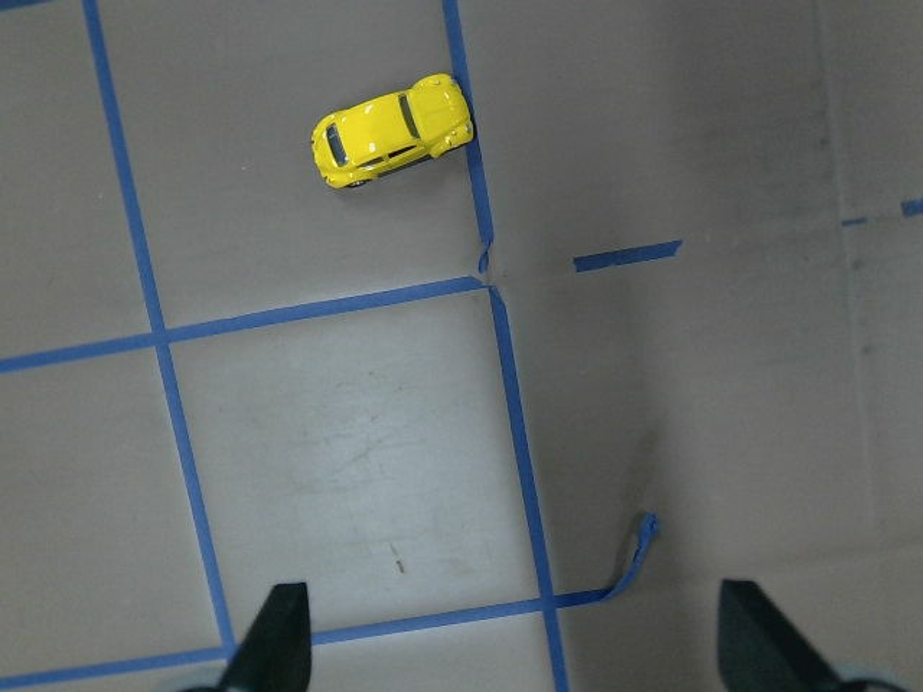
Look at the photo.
**Estimate how much forward motion is left before the fingertips come level with the yellow beetle car at (390, 133). (in millimeters) No need to be exact.**
Approx. 281 millimetres

**Need the left-right offset of the yellow beetle car at (390, 133) wrt the fingertips. (in millimeters) No need to be exact.**
Left by 60 millimetres

